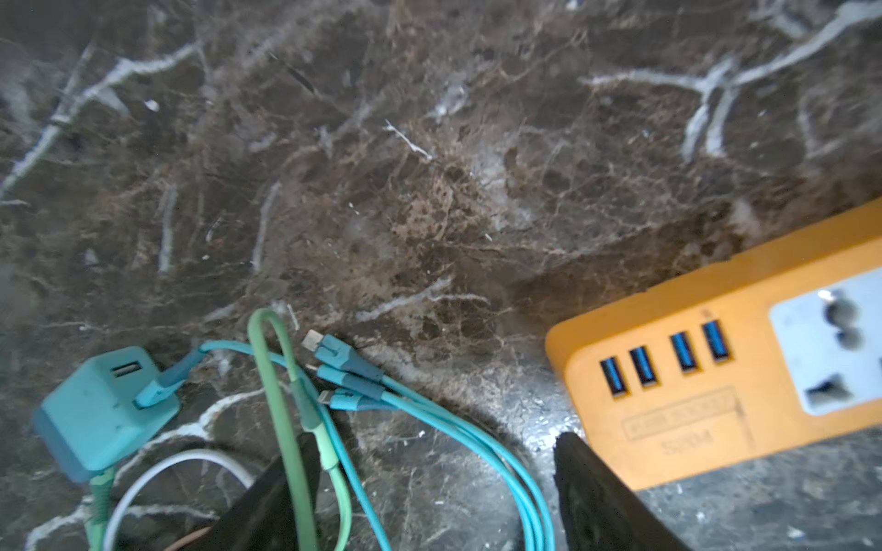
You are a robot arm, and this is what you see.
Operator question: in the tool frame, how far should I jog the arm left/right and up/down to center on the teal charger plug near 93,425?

Left: 15.7 centimeters and down: 3.4 centimeters.

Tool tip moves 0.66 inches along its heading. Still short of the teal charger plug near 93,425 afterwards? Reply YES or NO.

YES.

